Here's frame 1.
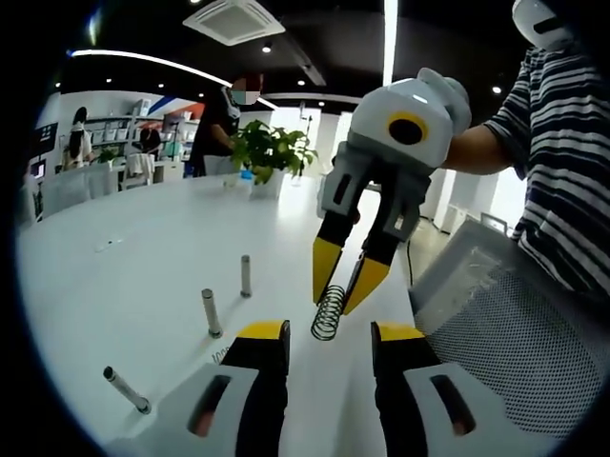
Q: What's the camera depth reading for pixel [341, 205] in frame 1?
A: 5.7 inches.
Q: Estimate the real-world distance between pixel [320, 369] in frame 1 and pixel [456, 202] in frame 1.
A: 169.2 inches.
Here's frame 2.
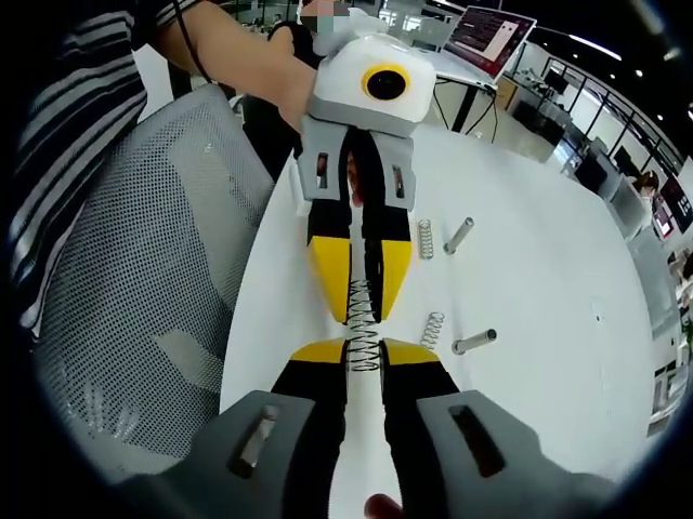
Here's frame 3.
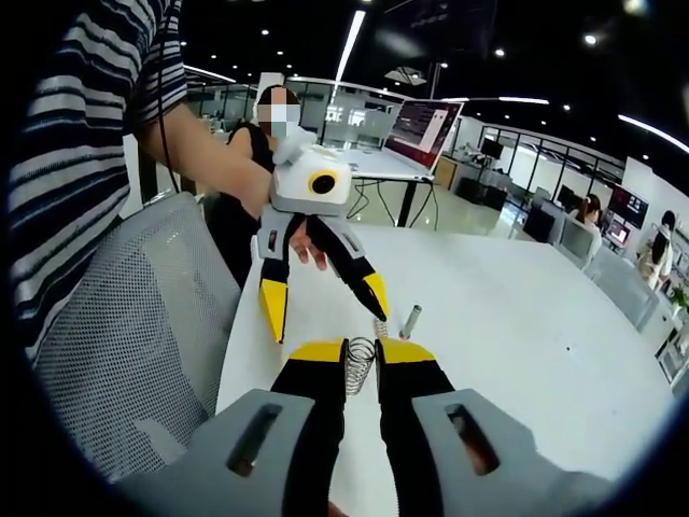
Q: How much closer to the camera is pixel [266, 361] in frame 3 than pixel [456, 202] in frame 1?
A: 125.6 inches.
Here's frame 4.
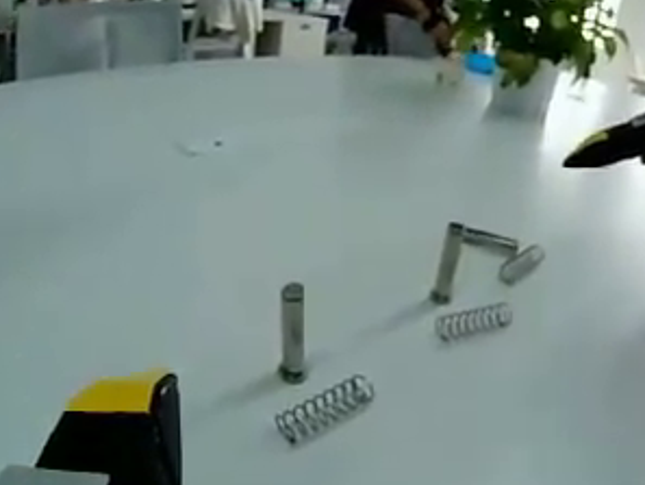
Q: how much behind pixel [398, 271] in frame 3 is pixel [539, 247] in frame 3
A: 14.1 inches.
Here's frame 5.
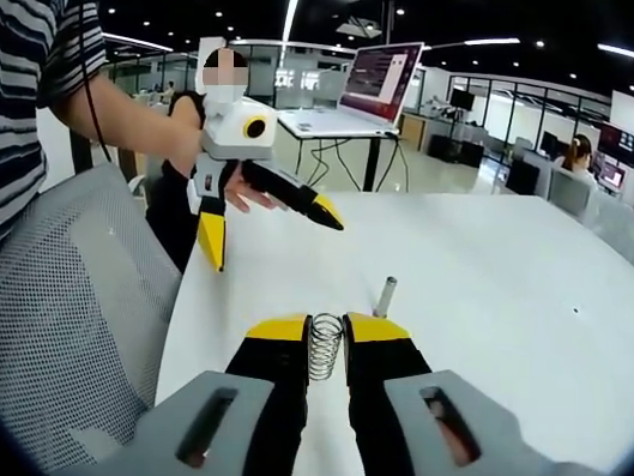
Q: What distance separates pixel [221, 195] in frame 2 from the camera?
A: 8.6 inches.
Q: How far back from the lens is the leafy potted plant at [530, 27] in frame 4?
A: 28.9 inches.
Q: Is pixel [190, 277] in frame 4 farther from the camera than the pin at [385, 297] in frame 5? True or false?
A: True.
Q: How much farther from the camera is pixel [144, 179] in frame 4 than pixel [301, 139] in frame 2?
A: 12.9 inches.
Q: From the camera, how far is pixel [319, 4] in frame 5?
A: 120.6 inches.
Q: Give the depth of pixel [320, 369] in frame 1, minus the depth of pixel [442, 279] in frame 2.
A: -3.4 inches.
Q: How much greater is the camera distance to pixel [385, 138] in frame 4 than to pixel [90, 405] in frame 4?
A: 21.7 inches.
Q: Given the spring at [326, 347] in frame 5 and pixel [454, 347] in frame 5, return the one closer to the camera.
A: The spring at [326, 347] in frame 5.
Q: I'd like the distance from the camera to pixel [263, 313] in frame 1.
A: 8.9 inches.
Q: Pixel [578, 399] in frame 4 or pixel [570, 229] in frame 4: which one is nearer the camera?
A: Pixel [578, 399] in frame 4.
